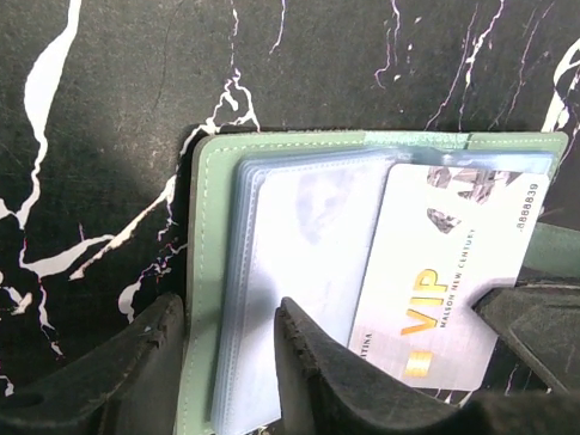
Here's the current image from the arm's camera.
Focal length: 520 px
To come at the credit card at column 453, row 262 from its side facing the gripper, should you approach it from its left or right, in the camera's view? left
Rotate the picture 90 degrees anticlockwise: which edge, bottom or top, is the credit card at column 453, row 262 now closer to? top
